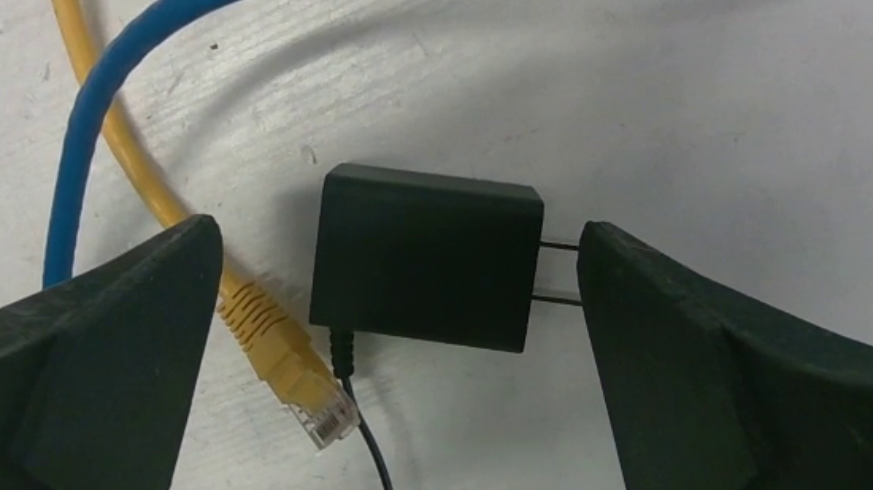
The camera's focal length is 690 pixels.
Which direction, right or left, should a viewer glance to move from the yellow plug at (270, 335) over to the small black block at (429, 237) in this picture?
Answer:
right
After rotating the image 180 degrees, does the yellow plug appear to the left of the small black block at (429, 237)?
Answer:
no
